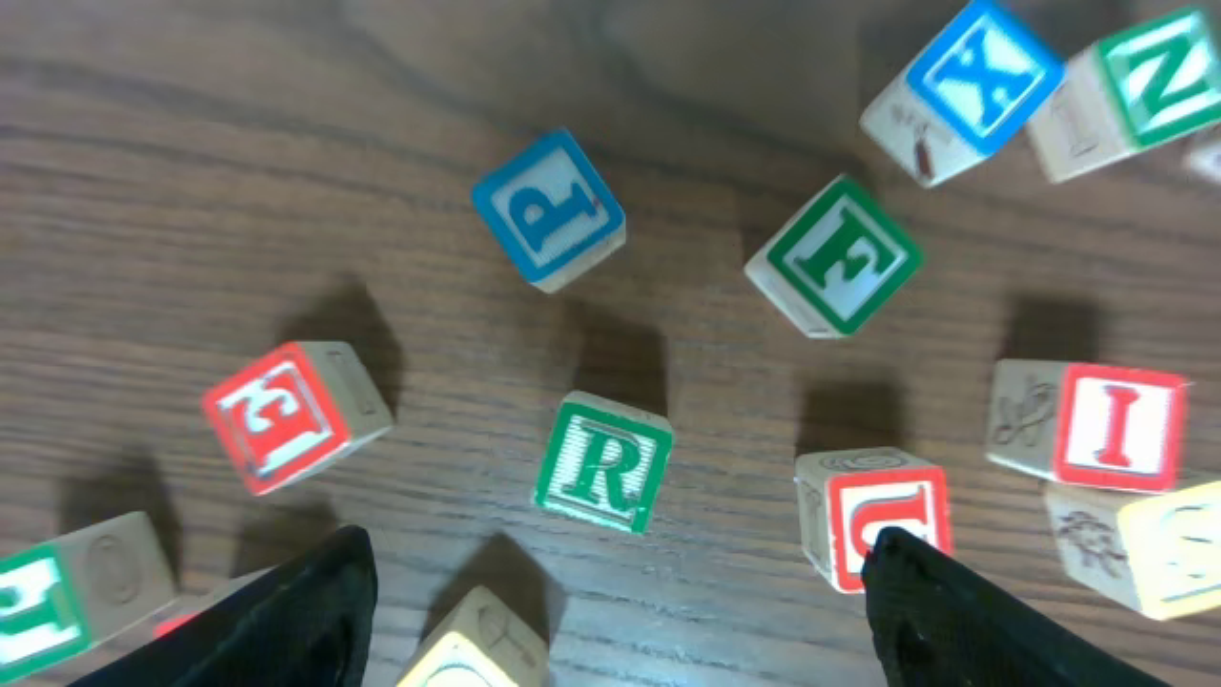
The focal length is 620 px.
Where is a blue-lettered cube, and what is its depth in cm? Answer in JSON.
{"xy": [981, 79], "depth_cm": 15.3}
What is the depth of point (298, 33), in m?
0.186
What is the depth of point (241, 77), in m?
0.187
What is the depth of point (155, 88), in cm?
18.7
